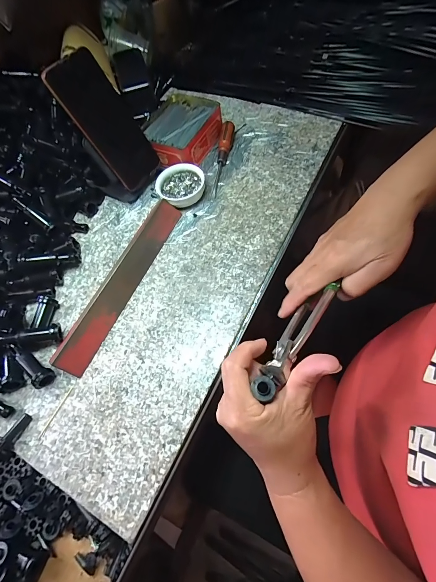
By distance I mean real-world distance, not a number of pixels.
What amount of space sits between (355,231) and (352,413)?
20.6 centimetres

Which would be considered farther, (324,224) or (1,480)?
(324,224)

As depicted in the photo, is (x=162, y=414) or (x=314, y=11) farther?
(x=314, y=11)

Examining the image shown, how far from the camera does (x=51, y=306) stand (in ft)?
1.277

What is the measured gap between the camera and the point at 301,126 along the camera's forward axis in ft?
1.671

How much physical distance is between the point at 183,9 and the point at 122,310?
0.717 meters

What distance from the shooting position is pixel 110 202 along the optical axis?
48.4 cm

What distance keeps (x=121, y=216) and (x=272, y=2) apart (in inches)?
18.18

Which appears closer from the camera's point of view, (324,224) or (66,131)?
(66,131)

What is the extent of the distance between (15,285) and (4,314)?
0.188ft

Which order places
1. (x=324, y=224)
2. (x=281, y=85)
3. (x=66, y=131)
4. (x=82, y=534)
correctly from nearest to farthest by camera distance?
(x=82, y=534) < (x=66, y=131) < (x=281, y=85) < (x=324, y=224)

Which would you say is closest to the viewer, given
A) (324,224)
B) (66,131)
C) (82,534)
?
(82,534)

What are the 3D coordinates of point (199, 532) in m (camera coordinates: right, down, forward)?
(-0.055, 0.733, 0.903)

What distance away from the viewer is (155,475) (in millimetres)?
297

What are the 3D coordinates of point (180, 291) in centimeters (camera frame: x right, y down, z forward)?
(-4.9, 0.1, 39.0)

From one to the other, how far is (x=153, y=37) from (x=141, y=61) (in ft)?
0.367

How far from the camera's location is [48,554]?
0.299 m

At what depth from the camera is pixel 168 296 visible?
1.276ft

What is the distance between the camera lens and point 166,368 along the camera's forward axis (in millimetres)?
345

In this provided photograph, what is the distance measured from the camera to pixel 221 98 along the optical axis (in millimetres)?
580

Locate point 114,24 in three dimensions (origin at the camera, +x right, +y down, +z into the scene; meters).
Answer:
(-0.219, -0.565, 0.632)

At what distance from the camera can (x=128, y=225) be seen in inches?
18.00

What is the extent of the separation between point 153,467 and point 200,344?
13.3 cm
